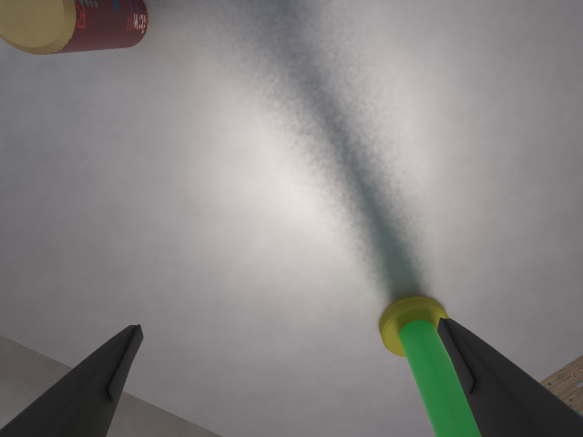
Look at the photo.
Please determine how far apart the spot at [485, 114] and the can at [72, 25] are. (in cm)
35.5

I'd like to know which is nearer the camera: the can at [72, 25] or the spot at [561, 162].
can at [72, 25]

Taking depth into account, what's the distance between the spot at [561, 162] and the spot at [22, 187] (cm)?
57.5

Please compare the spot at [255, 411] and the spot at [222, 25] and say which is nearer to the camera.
spot at [222, 25]

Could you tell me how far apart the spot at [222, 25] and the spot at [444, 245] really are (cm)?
33.5

